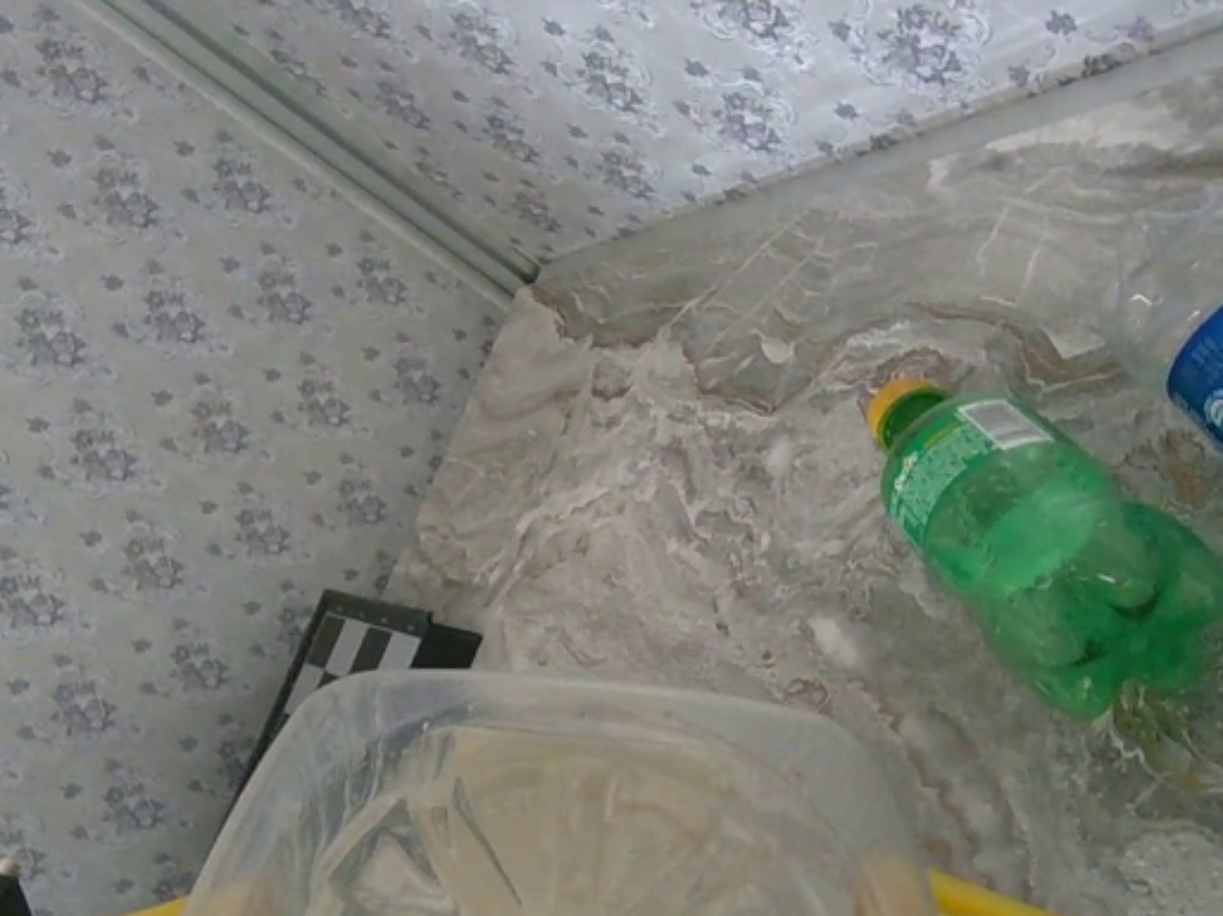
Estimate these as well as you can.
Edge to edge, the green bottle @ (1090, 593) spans 2.3 inches.
